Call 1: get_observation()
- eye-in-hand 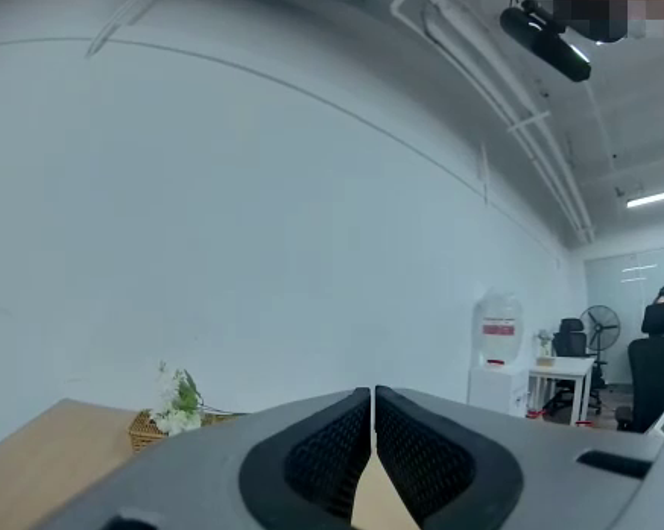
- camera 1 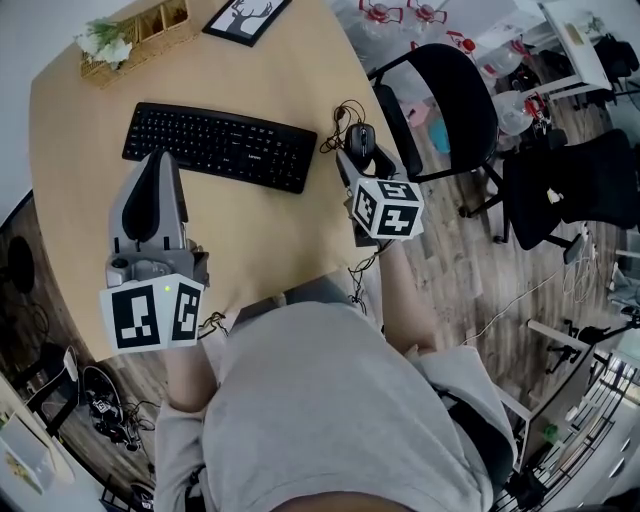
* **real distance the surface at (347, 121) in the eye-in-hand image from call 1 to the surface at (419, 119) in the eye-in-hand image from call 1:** 0.67 meters
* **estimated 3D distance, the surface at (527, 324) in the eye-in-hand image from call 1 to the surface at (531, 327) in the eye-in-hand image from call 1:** 0.09 meters
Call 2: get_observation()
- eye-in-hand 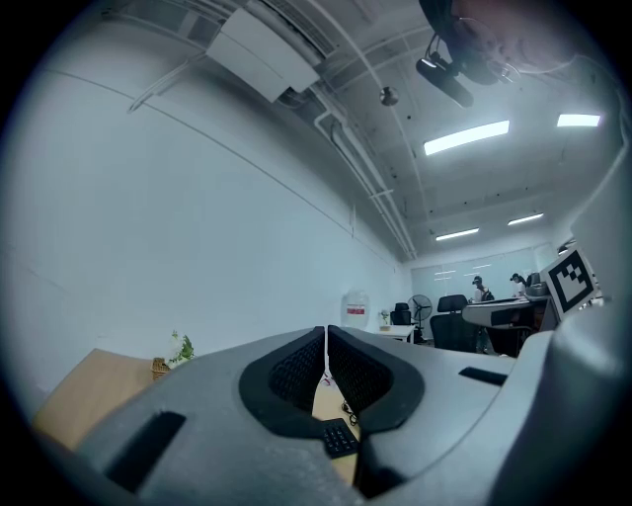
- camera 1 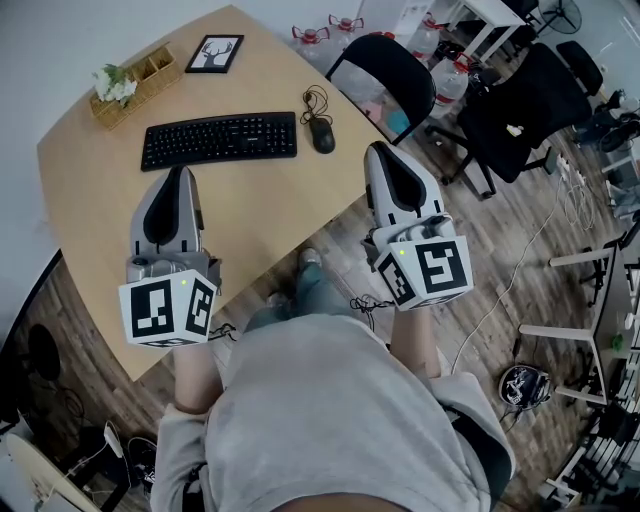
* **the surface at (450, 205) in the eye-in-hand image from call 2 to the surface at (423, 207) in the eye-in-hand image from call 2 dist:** 0.81 meters
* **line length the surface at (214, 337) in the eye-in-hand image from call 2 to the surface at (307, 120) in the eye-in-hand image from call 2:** 2.40 meters
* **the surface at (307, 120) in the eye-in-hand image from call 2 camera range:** 1.55 meters
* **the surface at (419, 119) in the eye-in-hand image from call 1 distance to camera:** 1.37 meters
